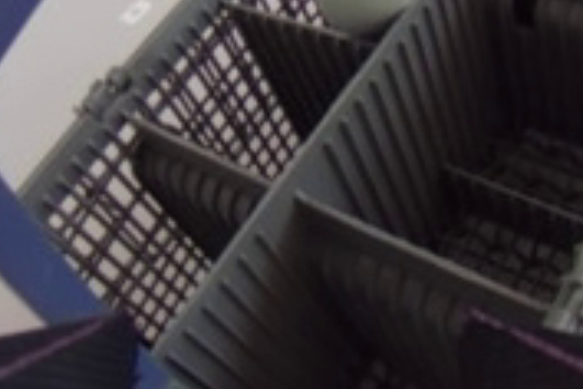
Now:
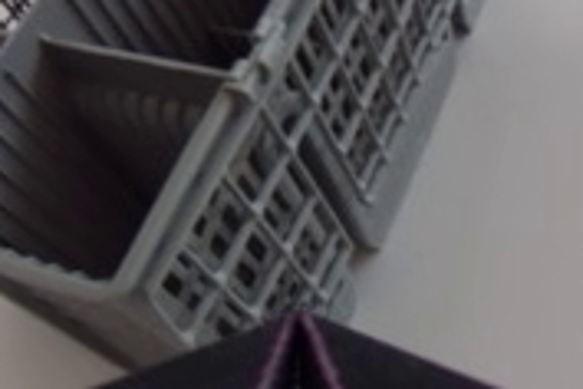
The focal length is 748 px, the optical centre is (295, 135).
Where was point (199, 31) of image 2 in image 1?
[434, 172]
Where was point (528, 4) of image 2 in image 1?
out of view
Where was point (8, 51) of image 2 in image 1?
[263, 213]
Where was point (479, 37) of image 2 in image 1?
out of view
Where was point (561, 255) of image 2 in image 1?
out of view
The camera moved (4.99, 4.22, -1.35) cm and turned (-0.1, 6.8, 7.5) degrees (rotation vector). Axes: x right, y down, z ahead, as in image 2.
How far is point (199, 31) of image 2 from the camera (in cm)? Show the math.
In image 1: (434, 172)
Lens distortion: small
Corrected for the turn = (434, 172) rotated by (0.1, -6.8, -7.5) degrees = (347, 158)
Parallax in x = 347 - 199 = 148 px
Pixels from centre = 347 - 295 = 52 px
Depth = (focal length * move right - pixels from centre * move ahead) / parallax = (748 * 4.99 - 52 * (-1.35)) / 148 = (3732.52 - (-70.2)) / 148 = 3802.72 / 148 = 25.7 cm
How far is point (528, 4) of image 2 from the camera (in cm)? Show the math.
In image 1: out of view, so can't triangulate
Estimated depth: about 29.2 cm
